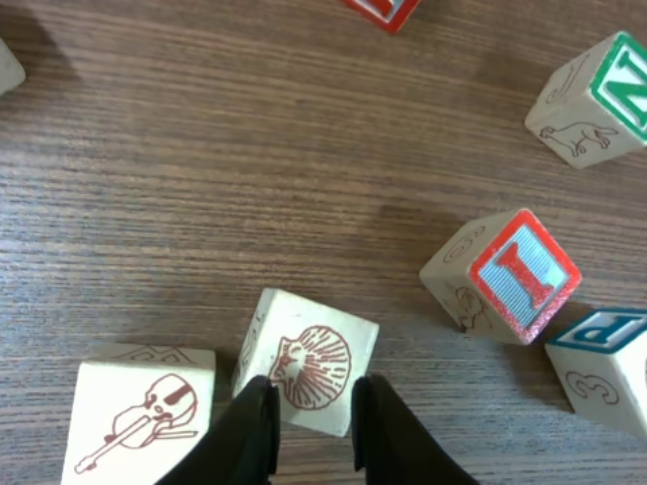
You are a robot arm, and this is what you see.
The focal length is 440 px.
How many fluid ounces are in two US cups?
16 fluid ounces

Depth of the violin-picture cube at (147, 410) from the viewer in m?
Its depth is about 0.104 m.

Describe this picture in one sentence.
Several pale toy blocks with letters and line drawings are scattered over a wood-grain surface, with two dark gripper fingers reaching in from the bottom edge.

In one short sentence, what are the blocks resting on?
The blocks are resting on a brown surface with a wood-grain look.

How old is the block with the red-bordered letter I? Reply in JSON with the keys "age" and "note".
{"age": null, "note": "The block's age can't be told from the photo."}

